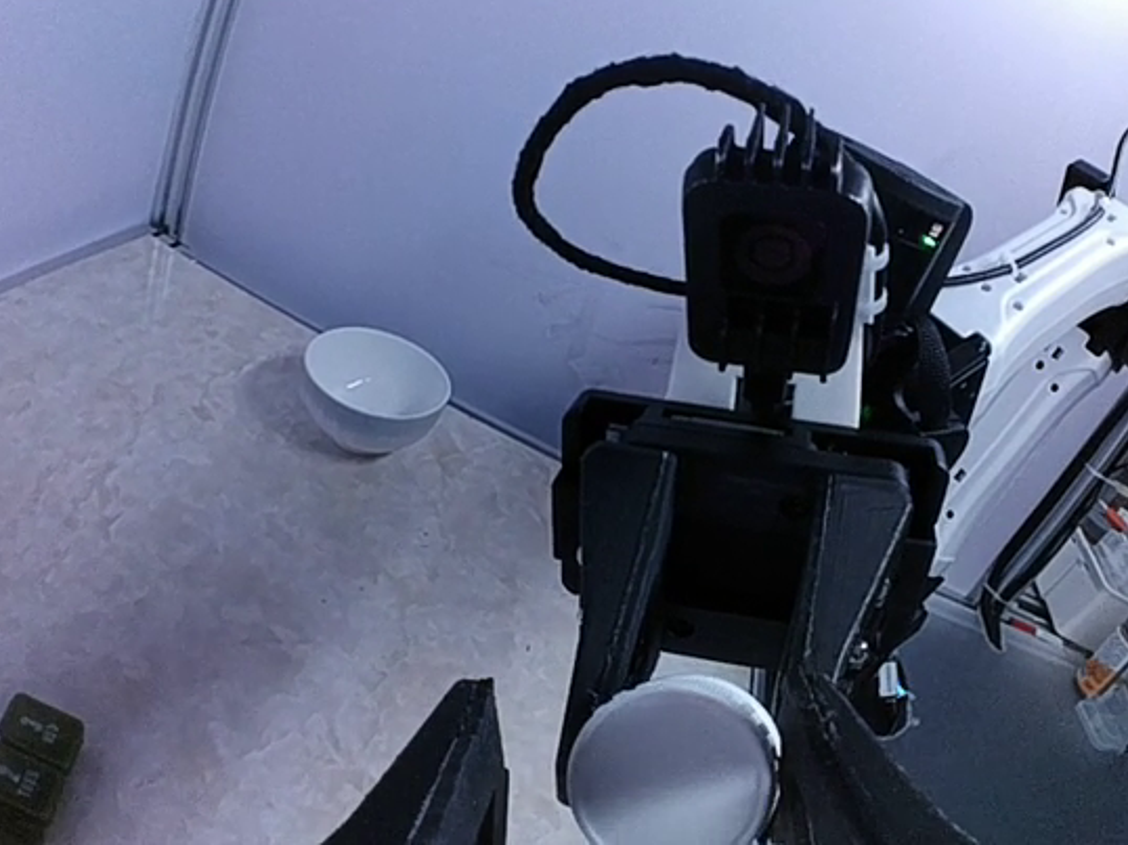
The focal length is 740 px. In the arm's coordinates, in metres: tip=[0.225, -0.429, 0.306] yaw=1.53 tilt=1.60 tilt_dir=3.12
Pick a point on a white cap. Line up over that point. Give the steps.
White cap: pixel (674, 766)
Spot straight below the gripper: (641, 708)
Gap right in the picture ≈ 0.005 m
Gap up in the picture ≈ -0.007 m
Picture right, in the arm's axes = (cos(yaw), sin(yaw)) = (cos(1.53), sin(1.53)) = (0.041, 0.999)
Picture up, in the arm's axes = (-sin(yaw), cos(yaw)) = (-0.999, 0.041)
Move = gap right · picture right + gap up · picture up = 0.005 · (0.041, 0.999) + (-0.007) · (-0.999, 0.041) = (0.007, 0.005) m
Goal = tip + move = (0.225, -0.429) + (0.007, 0.005) = (0.232, -0.424) m
Distance to move = √(0.007² + 0.005²) = 0.009 m
Lined up before moving (within 0.02 m)? 0.009 < 0.02, so yes
